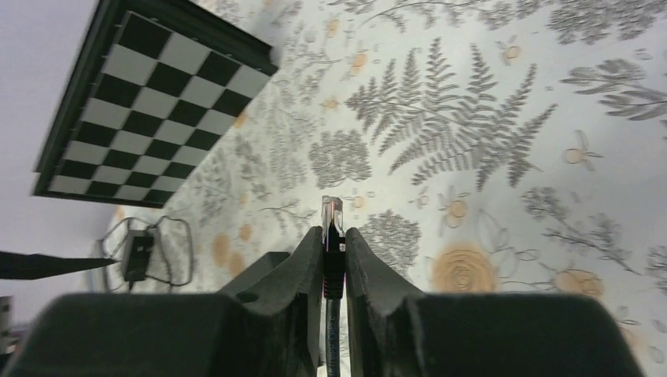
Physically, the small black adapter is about 82 millimetres in length.
